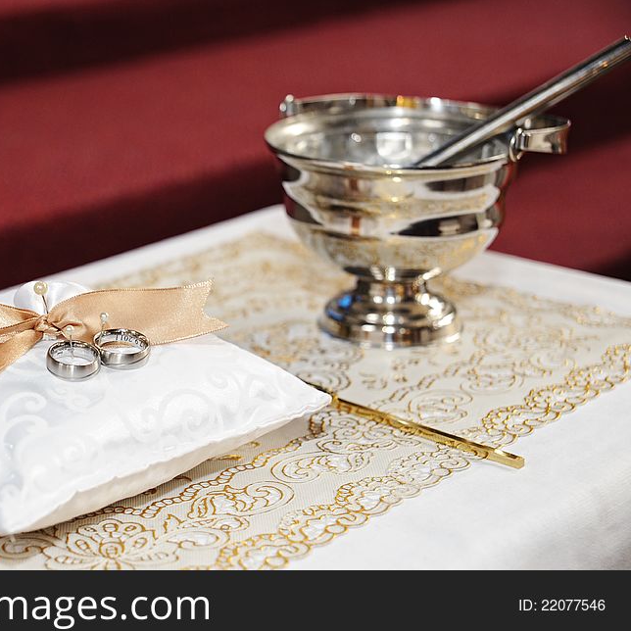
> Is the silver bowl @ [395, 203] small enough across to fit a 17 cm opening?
Yes.
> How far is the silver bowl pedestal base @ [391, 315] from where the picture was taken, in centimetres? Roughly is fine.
74 cm or so.
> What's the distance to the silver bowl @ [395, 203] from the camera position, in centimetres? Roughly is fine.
About 70 cm.
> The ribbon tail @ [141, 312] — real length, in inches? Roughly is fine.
I'd guess 3 in.
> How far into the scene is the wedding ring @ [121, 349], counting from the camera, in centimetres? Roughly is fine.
It's 62 cm away.
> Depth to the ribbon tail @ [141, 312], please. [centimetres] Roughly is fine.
64 cm.
